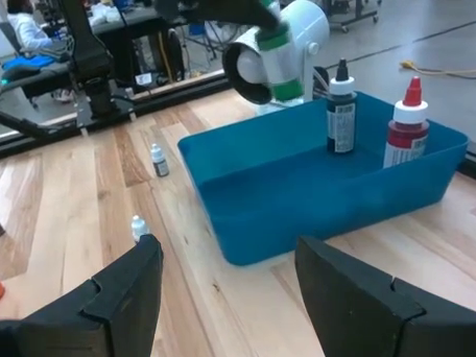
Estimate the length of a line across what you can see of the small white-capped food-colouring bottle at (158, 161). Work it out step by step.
True size ≈ 4.9 cm
Edges: (154, 144), (163, 176)
Size in the image = sqrt((163 - 154)^2 + (176 - 144)^2) = 33 px
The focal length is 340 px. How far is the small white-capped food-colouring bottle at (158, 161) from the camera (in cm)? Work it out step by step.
Distance from the camera = focal length * true size / size in the image = 340 * 4.9 / 33 = 50.5 cm
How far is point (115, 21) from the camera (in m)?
1.169
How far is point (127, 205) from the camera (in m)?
0.459
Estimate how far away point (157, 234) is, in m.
0.394
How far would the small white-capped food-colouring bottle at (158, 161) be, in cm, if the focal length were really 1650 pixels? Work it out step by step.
Distance from the camera = focal length * true size / size in the image = 1650 * 4.9 / 33 = 245.0 cm
